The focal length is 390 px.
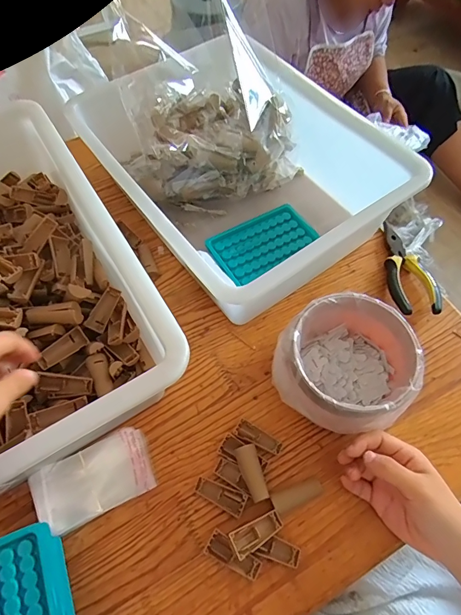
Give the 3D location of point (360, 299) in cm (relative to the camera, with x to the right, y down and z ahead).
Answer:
(12.8, -0.8, 38.3)

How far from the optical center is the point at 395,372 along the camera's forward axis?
397mm

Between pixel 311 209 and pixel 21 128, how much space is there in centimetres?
38.7

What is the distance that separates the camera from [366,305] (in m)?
0.385

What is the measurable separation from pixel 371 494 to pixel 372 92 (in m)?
1.098

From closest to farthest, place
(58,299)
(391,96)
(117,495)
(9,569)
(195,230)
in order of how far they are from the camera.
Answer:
1. (9,569)
2. (117,495)
3. (58,299)
4. (195,230)
5. (391,96)

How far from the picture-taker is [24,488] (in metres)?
0.372

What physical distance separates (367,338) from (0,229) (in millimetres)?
411

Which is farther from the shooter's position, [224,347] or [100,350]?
[224,347]

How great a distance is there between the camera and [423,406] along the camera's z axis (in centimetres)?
41.1

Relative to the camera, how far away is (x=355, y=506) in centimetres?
36.6

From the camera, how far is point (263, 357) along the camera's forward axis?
0.441m

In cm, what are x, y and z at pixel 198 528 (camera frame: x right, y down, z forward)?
(-3.0, 20.5, 36.2)

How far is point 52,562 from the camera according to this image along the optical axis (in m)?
0.325

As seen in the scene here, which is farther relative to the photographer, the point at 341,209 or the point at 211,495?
the point at 341,209

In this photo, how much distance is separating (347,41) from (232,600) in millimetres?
1157

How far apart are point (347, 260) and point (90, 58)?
930mm

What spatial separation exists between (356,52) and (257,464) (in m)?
1.073

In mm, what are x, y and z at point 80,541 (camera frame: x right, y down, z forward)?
(-138, 215, 357)

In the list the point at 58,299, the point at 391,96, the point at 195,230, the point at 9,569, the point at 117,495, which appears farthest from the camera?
the point at 391,96

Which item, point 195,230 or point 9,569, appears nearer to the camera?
point 9,569

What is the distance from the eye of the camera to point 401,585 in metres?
0.362

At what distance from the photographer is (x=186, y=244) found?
0.378 m
